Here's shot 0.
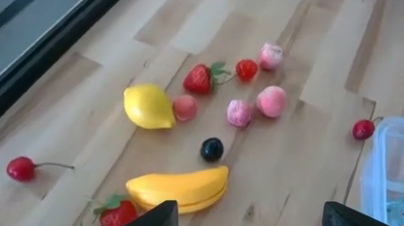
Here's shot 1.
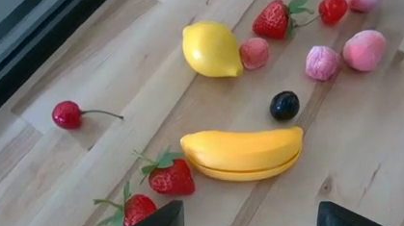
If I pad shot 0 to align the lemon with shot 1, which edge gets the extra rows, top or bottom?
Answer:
bottom
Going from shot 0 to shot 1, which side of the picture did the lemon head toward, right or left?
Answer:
right
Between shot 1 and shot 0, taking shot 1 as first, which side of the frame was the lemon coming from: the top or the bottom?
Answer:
the top
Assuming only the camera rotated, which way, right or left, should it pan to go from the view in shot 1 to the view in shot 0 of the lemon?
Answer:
right
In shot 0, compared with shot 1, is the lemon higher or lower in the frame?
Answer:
lower
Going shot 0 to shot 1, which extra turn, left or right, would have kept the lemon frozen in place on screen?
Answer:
right
